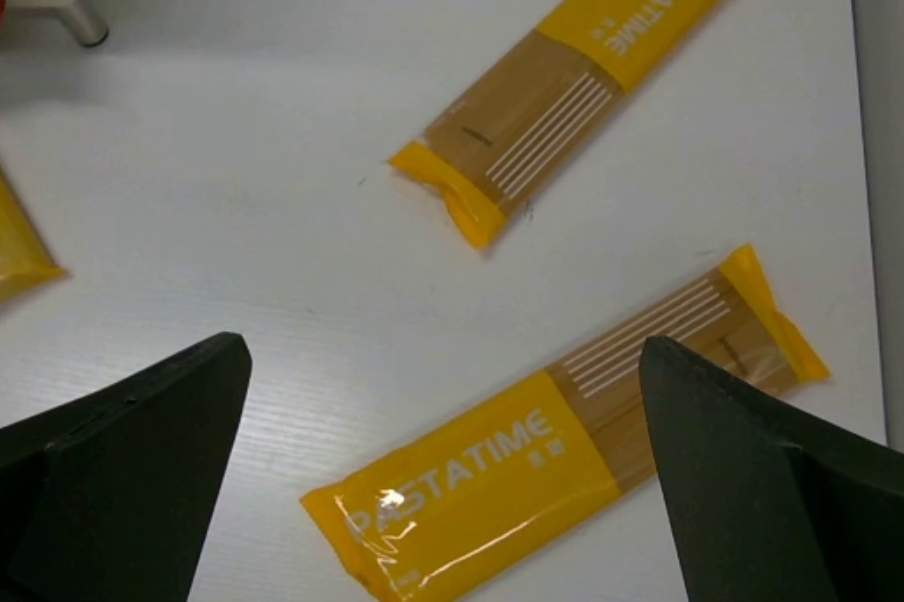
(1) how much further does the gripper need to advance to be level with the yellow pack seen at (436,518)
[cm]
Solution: The yellow pack seen at (436,518) is 5.5 cm ahead.
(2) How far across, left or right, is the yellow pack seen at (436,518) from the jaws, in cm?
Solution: 1.3 cm to the left to line up with the yellow pack seen at (436,518).
